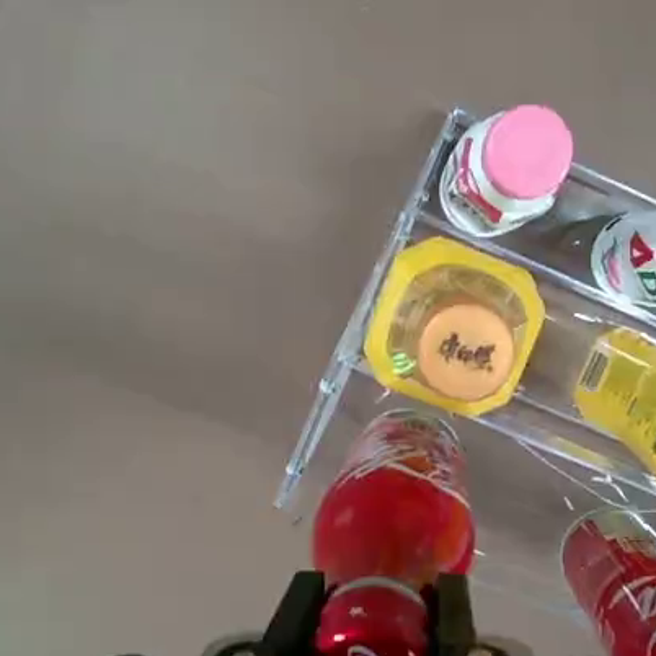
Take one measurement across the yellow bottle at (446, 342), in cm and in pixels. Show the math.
Actual size ≈ 5.8 cm
Opposite edges: (423, 399), (483, 253)
Size in the image = √((483 - 423)² + (399 - 253)²) = 158 px
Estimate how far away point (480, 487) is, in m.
0.522
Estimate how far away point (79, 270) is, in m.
0.488
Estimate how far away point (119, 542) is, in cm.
53.7
